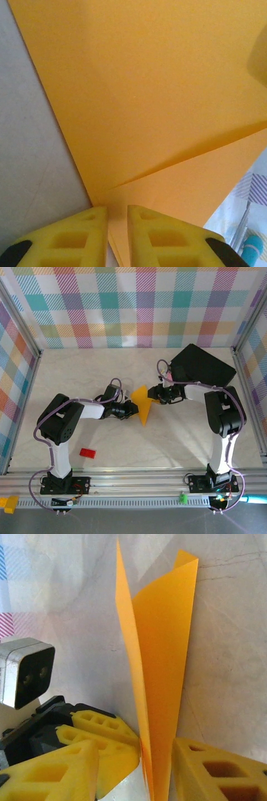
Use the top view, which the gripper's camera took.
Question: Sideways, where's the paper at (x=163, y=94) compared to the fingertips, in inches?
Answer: 0.8 inches to the right

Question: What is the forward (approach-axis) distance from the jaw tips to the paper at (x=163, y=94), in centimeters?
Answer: 2.5 centimeters

